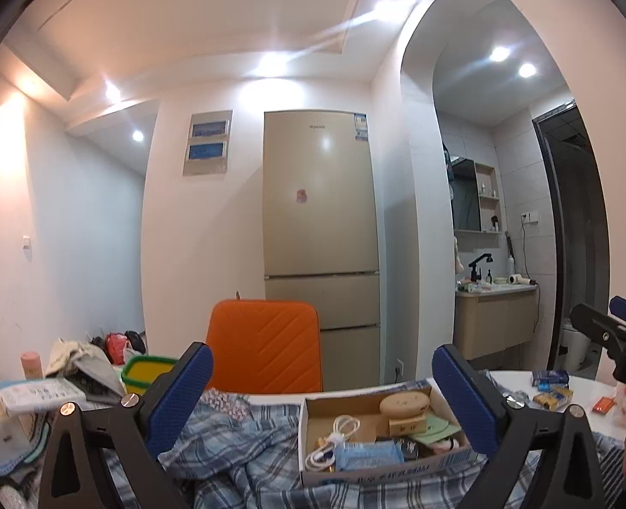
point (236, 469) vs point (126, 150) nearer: point (236, 469)
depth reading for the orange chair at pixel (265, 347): 689 mm
